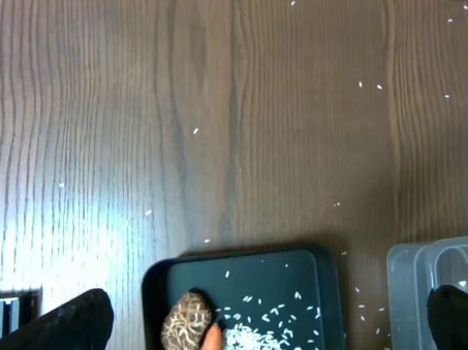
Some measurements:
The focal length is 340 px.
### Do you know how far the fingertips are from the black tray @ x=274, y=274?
About 276 millimetres

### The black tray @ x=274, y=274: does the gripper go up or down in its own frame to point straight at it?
Down

